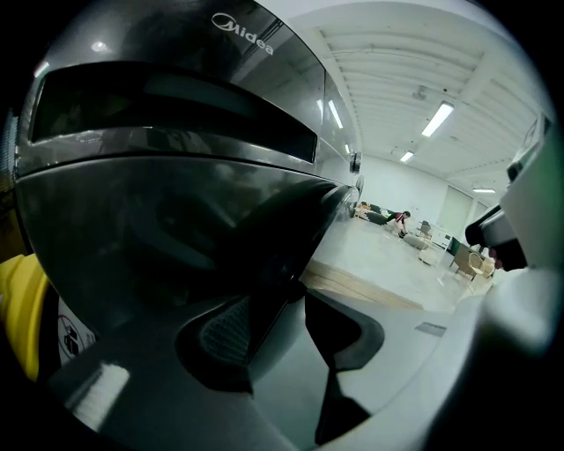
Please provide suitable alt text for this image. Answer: Fisheye view of a gripper in front of a dark Midea appliance in a bright room.
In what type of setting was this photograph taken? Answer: A large indoor room
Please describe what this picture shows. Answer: A wide-angle view from a gripper shows a glossy dark Midea appliance close to the camera, with a bright, white-walled room containing people and furniture in the background.
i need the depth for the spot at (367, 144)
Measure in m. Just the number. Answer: 3.82
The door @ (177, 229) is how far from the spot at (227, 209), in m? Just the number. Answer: 0.03
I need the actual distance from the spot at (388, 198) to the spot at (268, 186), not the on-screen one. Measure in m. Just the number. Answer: 6.10
